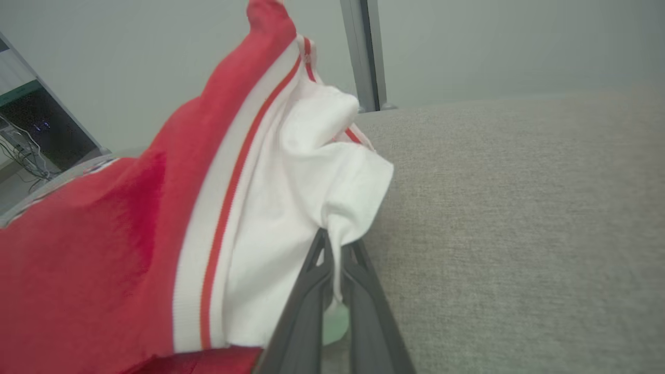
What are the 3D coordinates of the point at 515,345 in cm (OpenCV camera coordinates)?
(7.2, 5.4, 9.7)

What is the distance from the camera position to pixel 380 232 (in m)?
0.151

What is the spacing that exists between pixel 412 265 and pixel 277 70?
11.8 centimetres

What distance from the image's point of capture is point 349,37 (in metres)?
0.522

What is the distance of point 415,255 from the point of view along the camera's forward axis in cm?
13.5

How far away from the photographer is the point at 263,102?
117 millimetres

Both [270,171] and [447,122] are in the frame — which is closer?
[270,171]

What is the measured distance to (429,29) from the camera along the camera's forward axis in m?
0.473

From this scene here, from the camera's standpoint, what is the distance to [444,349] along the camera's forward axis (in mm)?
102

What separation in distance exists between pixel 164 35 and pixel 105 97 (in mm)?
355

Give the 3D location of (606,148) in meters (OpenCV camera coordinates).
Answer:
(0.184, -0.039, 0.162)

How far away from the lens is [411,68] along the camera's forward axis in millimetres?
528

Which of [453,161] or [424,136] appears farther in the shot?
[424,136]

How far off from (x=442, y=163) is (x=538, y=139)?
0.074 metres

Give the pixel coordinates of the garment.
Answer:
(270, 208)

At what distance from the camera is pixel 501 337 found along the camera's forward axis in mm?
100

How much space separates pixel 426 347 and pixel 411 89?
57.0cm

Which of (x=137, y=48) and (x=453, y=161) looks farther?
(x=137, y=48)
